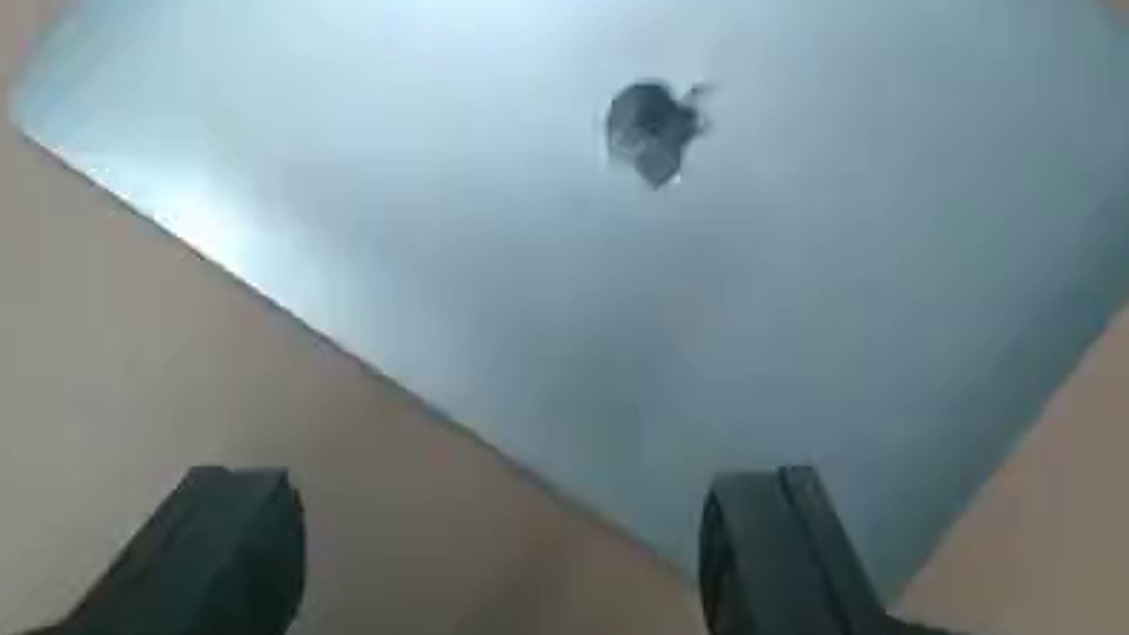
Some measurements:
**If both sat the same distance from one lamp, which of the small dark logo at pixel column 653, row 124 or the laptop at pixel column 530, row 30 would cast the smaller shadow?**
The small dark logo

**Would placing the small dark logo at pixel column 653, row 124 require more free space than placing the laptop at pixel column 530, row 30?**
No

